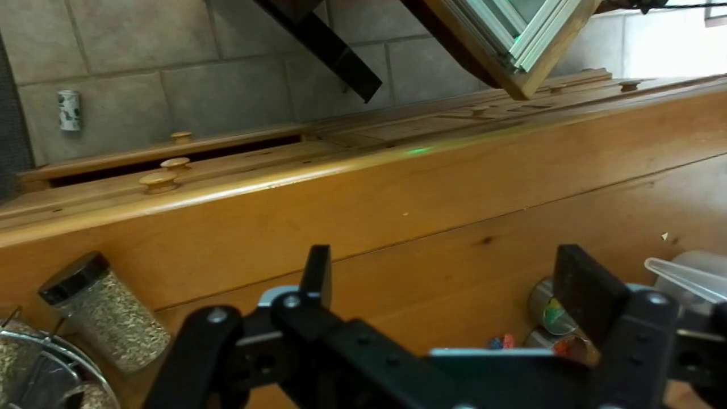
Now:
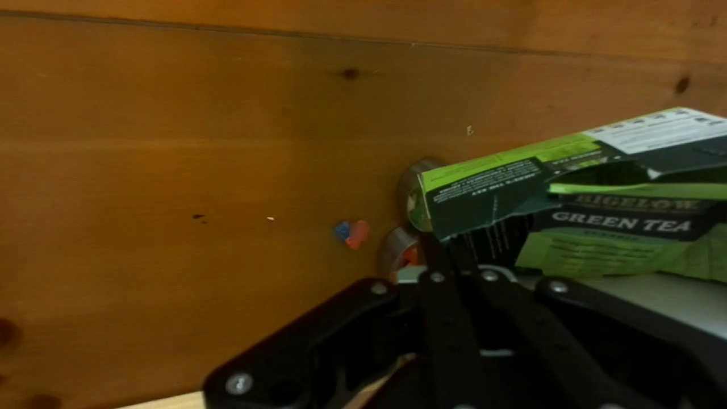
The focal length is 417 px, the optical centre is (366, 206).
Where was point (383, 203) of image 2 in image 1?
[519, 318]
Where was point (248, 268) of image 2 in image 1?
hidden
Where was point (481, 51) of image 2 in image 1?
[570, 197]
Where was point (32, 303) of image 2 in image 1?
out of view
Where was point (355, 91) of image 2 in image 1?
[491, 250]
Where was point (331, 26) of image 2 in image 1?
[471, 216]
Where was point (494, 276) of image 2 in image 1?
on the gripper
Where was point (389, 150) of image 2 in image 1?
[519, 281]
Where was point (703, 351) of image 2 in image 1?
on the gripper
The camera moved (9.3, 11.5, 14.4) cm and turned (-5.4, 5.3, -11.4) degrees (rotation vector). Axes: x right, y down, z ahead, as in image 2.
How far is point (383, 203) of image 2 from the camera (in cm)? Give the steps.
Match in image 1: (519, 318)
Lens distortion: small
Corrected for the turn = (519, 318) rotated by (5.4, -5.3, 11.4) degrees = (454, 297)
Parallax in y = 297 − 203 = 94 px
Pixels from centre = 297 − 206 = 91 px
Depth = (focal length × move down − pixels from centre × move ahead) / parallax = (417 × 11.5 − 91 × 14.4) / 94 = (4795.5 − 1310.4) / 94 = 3485.1 / 94 = 37.1 cm
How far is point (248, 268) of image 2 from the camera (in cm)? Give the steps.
Match in image 1: hidden, so can't triangulate
Estimated depth ≈ 34.6 cm
